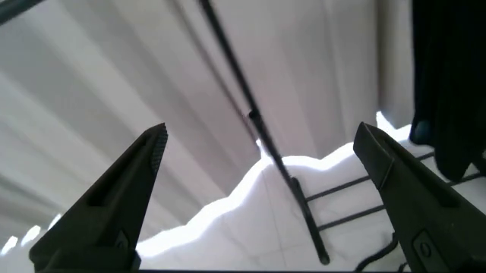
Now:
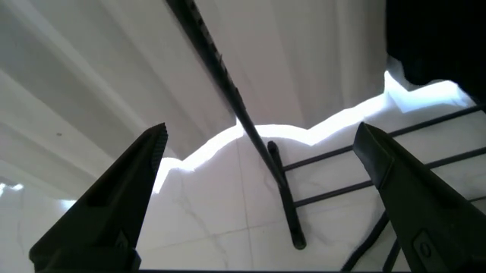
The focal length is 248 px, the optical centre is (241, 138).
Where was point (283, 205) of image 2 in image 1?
[309, 230]
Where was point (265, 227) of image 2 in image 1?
[296, 248]
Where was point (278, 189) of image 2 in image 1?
[303, 216]
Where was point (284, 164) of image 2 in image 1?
[306, 196]
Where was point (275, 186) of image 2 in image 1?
[300, 215]
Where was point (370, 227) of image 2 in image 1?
[379, 244]
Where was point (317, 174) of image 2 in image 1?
[333, 202]
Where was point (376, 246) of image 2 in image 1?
[385, 259]
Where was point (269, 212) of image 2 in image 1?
[298, 236]
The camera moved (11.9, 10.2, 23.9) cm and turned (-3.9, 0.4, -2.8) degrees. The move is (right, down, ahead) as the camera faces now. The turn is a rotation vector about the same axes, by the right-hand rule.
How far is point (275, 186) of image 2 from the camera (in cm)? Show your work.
In image 1: (300, 215)
Lens distortion: small
With the camera's turn undone = (300, 215) rotated by (3.9, -0.4, 2.8) degrees = (294, 199)
Disparity in x = 294 - 275 = 19 px
Pixels from centre = 294 - 241 = 53 px
Depth = (focal length * move right - pixels from centre * move ahead) / disparity = (248 * 11.9 - 53 * 23.9) / 19 = (2951.2 - 1266.7) / 19 = 1684.5 / 19 = 88.7 cm
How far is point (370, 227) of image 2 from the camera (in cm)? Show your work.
In image 1: (379, 244)
Lens distortion: small
With the camera's turn undone = (379, 244) rotated by (3.9, -0.4, 2.8) degrees = (368, 231)
Disparity in y = 231 - 227 = 4 px, too small to triangulate
Estimated depth ~ 72.2 cm
